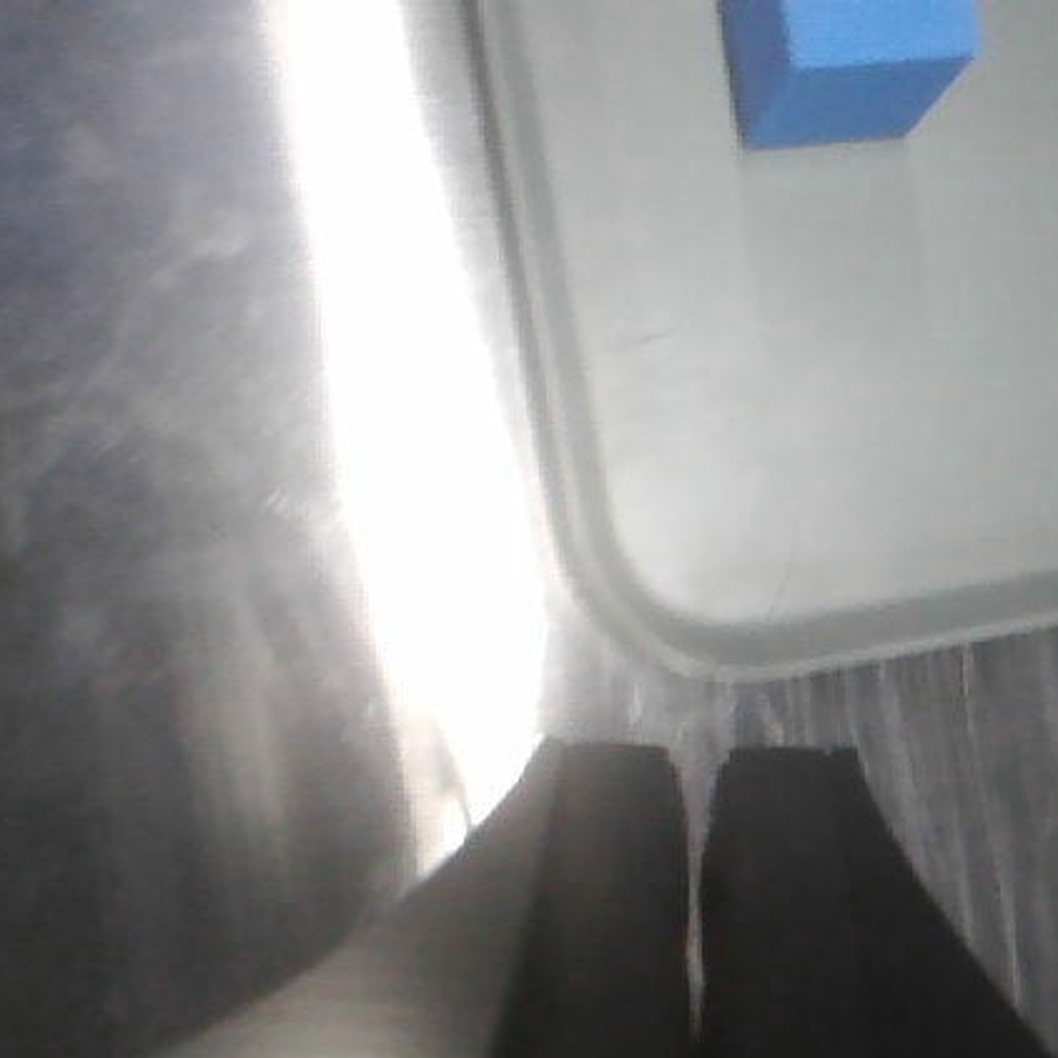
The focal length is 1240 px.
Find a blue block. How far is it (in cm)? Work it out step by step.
Pixel: (826, 68)
Edges: (730, 73), (958, 73)
Span in the image = 958 - 730 = 228 px
Actual span ~ 4.5 cm
Depth = focal length * actual span / span in the image = 1240 * 4.5 / 228 = 24.5 cm
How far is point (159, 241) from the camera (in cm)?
23.4
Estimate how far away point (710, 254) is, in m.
0.25
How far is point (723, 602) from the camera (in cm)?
24.5
